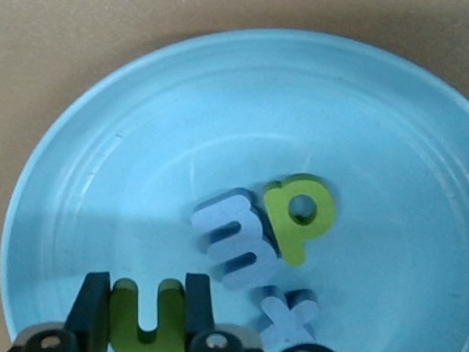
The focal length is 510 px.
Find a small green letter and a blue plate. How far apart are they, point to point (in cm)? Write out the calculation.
Small green letter: at (292, 229), depth ≈ 18.8 cm
Blue plate: at (434, 277), depth ≈ 19.1 cm
Gap across the image ≈ 5.8 cm
Depth gap = 19.1 − 18.8 = 0.3 cm
Total distance = √(gap across the image² + depth gap²) = √(5.8² + 0.3²) = 5.8 cm
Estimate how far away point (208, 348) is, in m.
0.12
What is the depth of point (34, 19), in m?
0.20
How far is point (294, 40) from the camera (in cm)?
16.5
